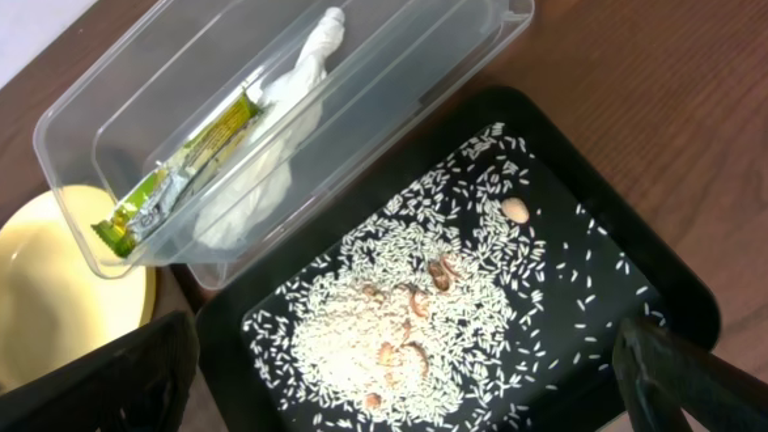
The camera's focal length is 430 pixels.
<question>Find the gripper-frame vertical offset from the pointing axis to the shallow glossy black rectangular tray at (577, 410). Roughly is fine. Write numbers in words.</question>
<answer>down by fourteen centimetres</answer>
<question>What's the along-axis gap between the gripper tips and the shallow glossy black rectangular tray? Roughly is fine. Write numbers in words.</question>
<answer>ten centimetres</answer>
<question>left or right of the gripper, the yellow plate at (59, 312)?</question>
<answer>left</answer>
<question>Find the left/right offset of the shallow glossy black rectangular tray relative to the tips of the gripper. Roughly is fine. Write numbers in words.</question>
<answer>right by ten centimetres</answer>
